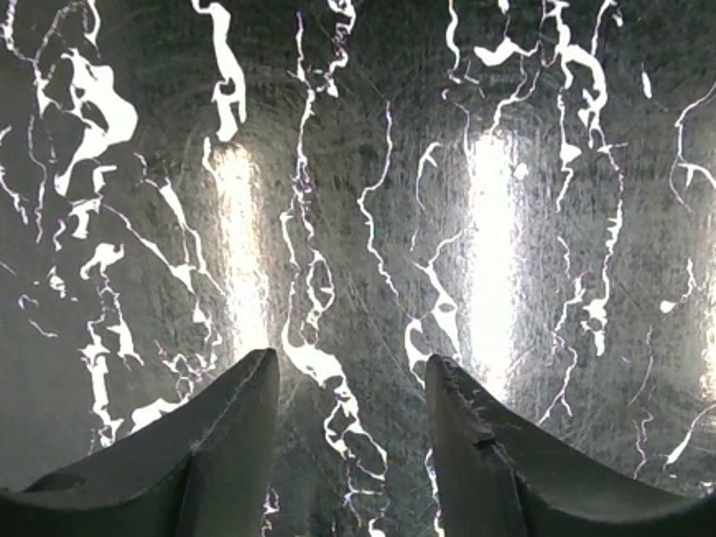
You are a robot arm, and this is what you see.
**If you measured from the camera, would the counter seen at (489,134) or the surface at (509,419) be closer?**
the surface at (509,419)

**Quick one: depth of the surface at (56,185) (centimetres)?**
approx. 27.1cm

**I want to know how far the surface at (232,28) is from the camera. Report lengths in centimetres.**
approx. 25.5cm

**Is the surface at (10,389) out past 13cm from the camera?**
yes

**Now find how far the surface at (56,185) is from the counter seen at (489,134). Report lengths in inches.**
approx. 7.2in

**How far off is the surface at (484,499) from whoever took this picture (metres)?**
approx. 0.088m

